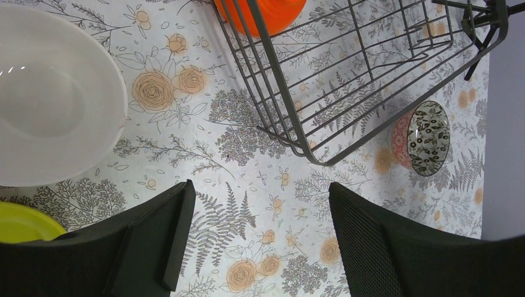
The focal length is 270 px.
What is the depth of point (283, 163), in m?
0.348
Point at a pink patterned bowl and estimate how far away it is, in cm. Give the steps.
Position in the image: (421, 129)
Opposite edges: (420, 104), (420, 174)
Size in pixels = 174 - 104 = 70 px
Actual size ≈ 11.1 cm
Depth = focal length × actual size / size in pixels = 270 × 11.1 / 70 = 42.8 cm
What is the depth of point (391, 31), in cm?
43.6
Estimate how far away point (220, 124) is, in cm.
30.3
